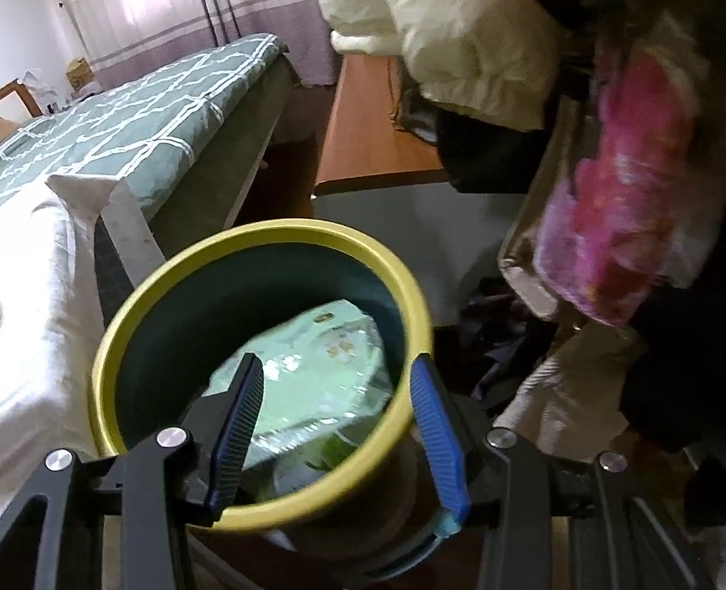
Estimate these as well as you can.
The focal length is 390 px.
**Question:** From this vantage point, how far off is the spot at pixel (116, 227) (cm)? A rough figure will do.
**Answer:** around 46cm

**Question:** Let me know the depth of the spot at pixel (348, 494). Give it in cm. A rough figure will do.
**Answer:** around 17cm

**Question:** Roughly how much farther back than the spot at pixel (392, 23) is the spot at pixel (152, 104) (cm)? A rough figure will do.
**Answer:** around 100cm

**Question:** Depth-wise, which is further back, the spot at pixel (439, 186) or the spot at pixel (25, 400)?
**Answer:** the spot at pixel (439, 186)

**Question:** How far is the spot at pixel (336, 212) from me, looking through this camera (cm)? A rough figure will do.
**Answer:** around 61cm

